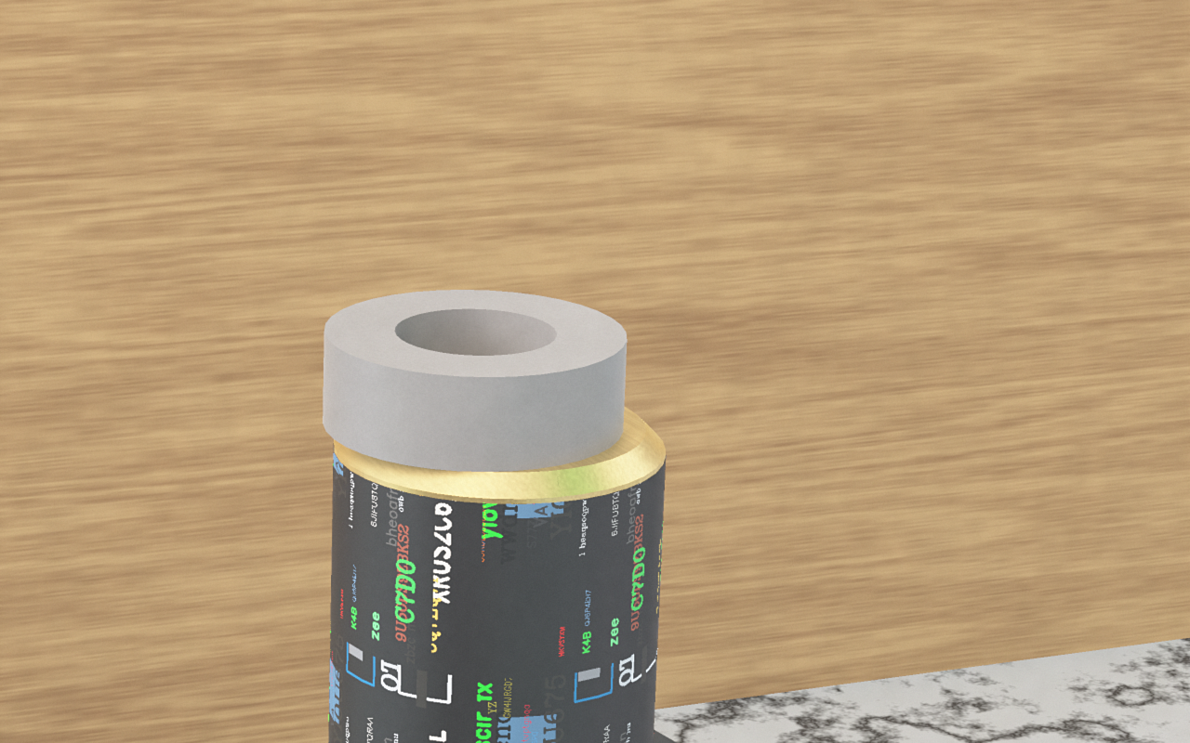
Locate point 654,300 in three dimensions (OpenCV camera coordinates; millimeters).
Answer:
(57, -68, 3646)

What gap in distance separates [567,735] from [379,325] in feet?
0.291

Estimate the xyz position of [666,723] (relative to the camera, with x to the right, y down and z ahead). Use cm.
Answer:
(7.0, 34.6, 374.7)

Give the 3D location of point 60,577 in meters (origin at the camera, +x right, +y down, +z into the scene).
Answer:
(-0.487, 0.188, 3.479)

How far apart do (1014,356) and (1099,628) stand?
1.092 feet

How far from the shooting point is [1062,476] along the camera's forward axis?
153.43 inches

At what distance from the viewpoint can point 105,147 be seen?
337.7 cm

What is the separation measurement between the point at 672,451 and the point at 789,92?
0.367 meters

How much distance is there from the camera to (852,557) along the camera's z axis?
12.540ft

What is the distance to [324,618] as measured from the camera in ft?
11.814

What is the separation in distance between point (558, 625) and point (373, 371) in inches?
2.40

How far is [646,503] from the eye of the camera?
74.5 centimetres

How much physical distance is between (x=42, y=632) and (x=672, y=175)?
0.730m

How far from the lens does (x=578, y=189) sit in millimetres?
3579

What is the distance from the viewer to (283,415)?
3523 millimetres

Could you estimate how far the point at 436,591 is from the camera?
0.734 metres

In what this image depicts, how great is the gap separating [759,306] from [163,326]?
602 mm

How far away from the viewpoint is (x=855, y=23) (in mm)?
3647
